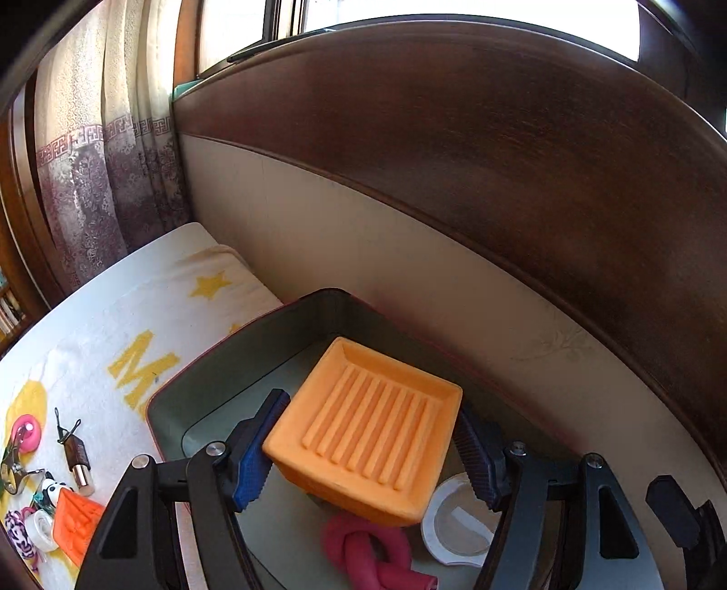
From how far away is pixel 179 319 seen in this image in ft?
0.828

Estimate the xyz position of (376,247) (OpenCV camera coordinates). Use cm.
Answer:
(0.7, -5.2, 19.6)

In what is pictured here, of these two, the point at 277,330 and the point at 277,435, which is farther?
the point at 277,330

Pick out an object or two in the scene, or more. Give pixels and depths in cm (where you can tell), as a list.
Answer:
- wooden wall panel (455,182): 11.6 cm
- pink ring (30,435)
- pink twisted tube (368,554): 10.9 cm
- open red tin box (255,331): 18.5 cm
- white lid (459,527): 12.1 cm
- leopard scrunchie (18,536)

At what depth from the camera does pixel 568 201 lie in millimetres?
81

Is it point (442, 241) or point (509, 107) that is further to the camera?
point (442, 241)

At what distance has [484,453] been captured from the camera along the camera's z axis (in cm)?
7.3

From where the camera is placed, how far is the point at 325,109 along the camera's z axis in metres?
0.147

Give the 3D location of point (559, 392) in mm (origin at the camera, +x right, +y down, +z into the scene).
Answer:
(113, 43, 132)

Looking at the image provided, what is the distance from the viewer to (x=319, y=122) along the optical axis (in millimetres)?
158

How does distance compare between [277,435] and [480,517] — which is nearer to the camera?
[277,435]

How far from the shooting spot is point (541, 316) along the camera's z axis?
125 mm

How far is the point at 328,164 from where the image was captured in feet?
0.567

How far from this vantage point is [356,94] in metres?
0.124

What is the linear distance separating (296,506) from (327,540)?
0.038 meters

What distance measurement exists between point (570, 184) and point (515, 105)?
3.9 centimetres

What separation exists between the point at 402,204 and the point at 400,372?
0.098m

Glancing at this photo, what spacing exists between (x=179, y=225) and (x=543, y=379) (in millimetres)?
943
